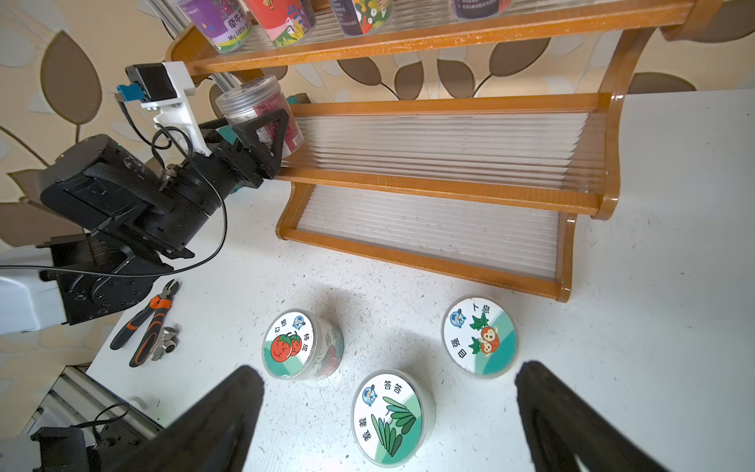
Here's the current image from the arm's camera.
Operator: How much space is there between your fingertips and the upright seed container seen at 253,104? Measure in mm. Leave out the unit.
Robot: 360
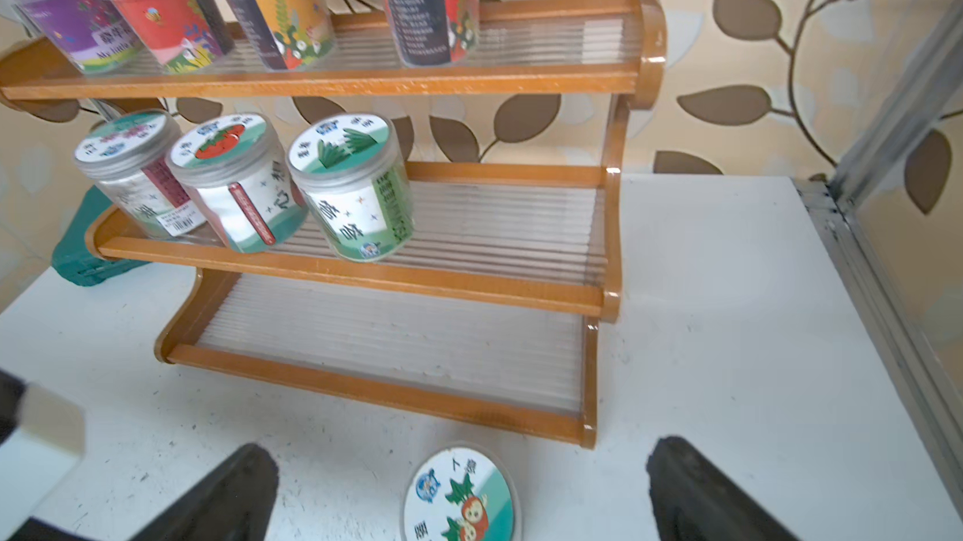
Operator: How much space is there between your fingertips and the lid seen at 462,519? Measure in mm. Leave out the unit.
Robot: 207
